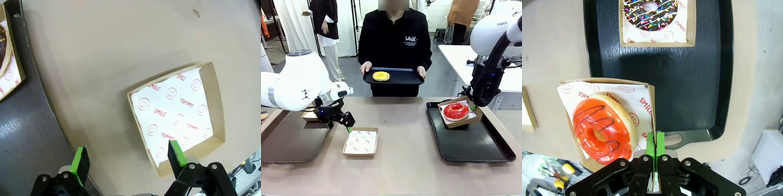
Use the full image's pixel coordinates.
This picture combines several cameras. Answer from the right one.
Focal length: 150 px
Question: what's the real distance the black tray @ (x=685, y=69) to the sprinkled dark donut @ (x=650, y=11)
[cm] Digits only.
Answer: 13.5

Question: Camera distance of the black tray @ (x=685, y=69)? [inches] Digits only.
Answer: 11.6

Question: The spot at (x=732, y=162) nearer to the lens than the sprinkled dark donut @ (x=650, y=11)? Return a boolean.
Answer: False

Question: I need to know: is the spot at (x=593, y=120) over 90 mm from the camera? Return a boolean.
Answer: True

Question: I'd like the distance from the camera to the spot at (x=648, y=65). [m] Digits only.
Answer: 0.293

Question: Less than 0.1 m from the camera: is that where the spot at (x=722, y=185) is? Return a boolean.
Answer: True

